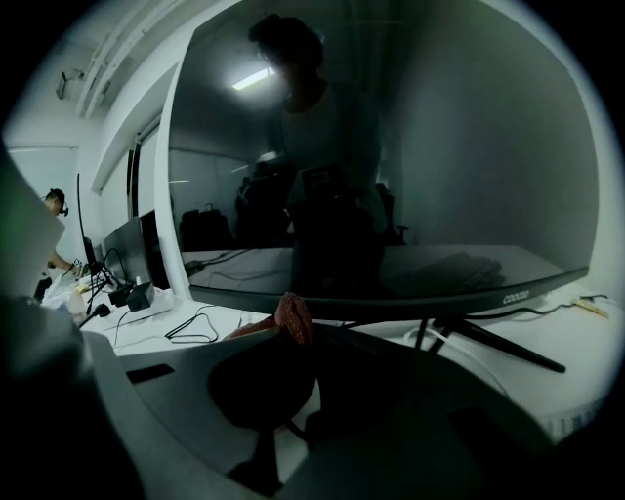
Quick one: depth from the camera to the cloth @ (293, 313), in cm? ~8.9 cm
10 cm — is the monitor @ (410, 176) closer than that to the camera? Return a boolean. True
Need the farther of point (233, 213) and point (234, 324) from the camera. Point (234, 324)
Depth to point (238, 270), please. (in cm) ~10.6 cm
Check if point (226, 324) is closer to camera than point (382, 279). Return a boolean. False
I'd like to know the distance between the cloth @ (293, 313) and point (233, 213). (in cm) ~7.7 cm
